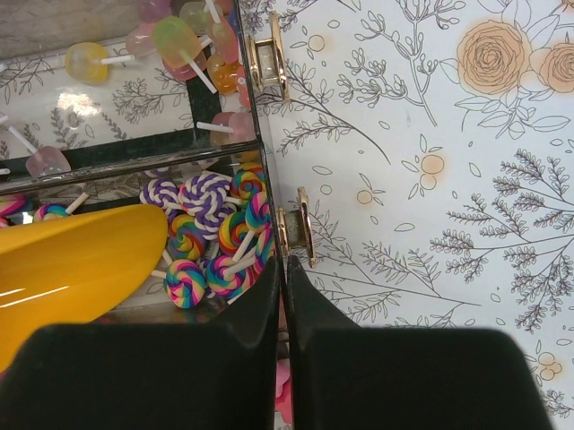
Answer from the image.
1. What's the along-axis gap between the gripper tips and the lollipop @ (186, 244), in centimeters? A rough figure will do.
~3 cm
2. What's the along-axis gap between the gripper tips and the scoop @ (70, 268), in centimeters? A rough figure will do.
~1 cm
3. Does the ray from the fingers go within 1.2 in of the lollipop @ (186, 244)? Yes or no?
no
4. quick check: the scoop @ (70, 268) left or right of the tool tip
left
